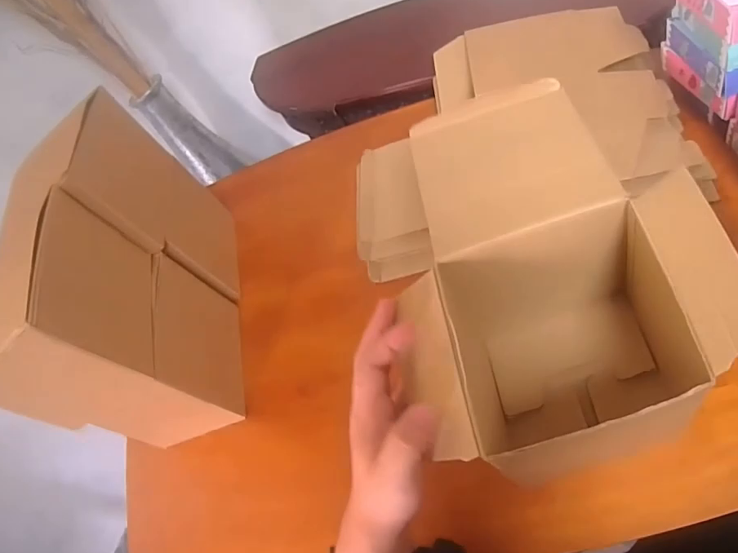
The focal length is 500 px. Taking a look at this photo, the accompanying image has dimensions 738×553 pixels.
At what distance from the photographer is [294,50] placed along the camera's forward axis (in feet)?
2.841

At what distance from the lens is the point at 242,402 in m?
0.573

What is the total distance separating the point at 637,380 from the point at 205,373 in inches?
17.32

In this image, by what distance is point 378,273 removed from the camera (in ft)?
1.850

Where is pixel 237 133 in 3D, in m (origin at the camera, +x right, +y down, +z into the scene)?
(-0.328, -0.340, 1.146)

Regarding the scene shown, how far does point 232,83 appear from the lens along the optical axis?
1024 mm

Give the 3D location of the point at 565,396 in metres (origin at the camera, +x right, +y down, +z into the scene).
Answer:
(0.173, 0.106, 0.412)

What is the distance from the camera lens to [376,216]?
59.5 centimetres

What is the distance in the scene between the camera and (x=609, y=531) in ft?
1.159

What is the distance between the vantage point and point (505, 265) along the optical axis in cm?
37.0

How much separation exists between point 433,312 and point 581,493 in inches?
8.44

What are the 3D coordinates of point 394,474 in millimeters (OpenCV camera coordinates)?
(12, 124, 299)

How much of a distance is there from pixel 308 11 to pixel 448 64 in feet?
1.199

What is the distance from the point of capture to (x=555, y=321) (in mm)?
457

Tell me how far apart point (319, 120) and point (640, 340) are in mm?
608

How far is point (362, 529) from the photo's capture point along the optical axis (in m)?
0.315
